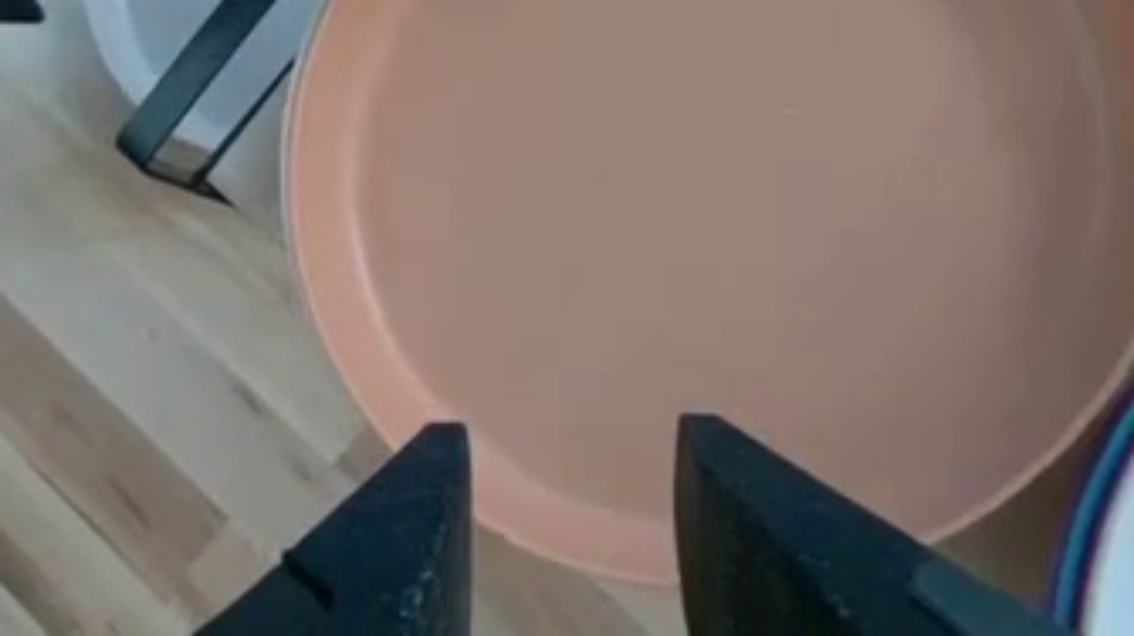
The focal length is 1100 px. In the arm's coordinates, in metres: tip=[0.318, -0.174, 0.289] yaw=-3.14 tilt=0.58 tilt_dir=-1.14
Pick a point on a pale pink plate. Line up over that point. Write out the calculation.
Pale pink plate: pixel (739, 113)
Where the gripper would land: (718, 462)
Gap right in the picture ≈ 0.014 m
Gap up in the picture ≈ 0.081 m
Picture right, in the arm's axes = (cos(yaw), sin(yaw)) = (cos(-3.14), sin(-3.14)) = (-1.000, -0.002)
Picture up, in the arm's axes = (-sin(yaw), cos(yaw)) = (0.002, -1.000)
Move = gap right * picture right + gap up * picture up = 0.014 * (-1.000, -0.002) + 0.081 * (0.002, -1.000) = (-0.014, -0.081) m
New position = tip + move = (0.318, -0.174) + (-0.014, -0.081) = (0.304, -0.255) m
Distance to move = sqrt((-0.014)^2 + (-0.081)^2) = 0.082 m
Lined up before moving (within 0.02 m)? 0.082 >= 0.02, so no
